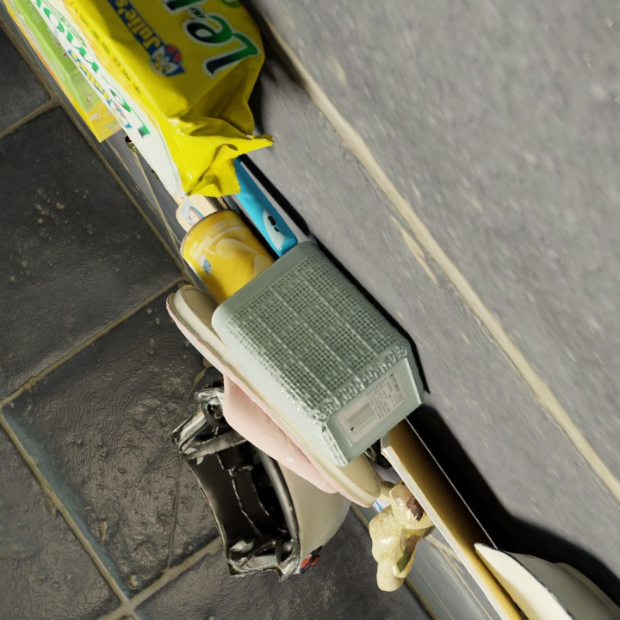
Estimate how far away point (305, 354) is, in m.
0.48
